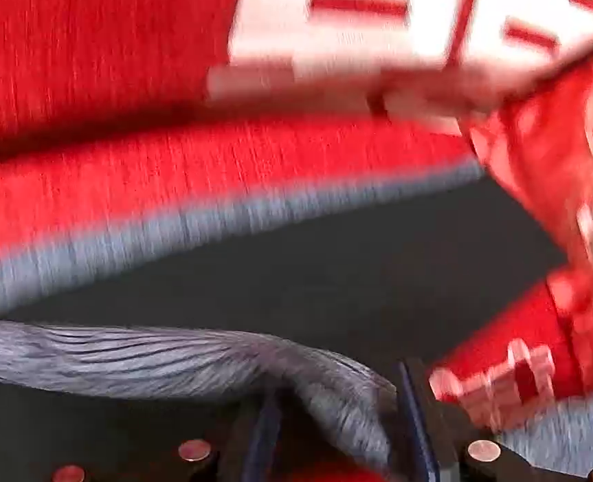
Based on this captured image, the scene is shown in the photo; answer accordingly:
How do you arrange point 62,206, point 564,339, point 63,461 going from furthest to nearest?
point 564,339 > point 62,206 > point 63,461

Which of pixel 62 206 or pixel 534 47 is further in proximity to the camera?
pixel 534 47

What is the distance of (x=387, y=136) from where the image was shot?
1.121 feet

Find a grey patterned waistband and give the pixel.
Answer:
(145, 359)

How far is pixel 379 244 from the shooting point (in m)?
0.28

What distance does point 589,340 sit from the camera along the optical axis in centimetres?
29.1

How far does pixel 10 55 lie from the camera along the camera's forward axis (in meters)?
0.18

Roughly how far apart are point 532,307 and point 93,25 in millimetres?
363

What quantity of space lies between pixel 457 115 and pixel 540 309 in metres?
0.20

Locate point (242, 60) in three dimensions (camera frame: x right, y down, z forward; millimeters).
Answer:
(-36, -113, 249)

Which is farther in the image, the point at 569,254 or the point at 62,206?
the point at 569,254

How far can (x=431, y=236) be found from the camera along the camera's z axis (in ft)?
0.98

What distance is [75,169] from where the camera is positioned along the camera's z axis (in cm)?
23.9

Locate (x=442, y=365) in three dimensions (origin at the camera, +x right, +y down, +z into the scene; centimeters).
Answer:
(9.2, 7.9, 25.0)

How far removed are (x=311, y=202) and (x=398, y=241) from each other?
66mm

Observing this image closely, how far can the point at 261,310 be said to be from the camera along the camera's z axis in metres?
0.23

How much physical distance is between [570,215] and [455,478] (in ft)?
1.09

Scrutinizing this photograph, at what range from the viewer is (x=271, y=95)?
11.19 inches
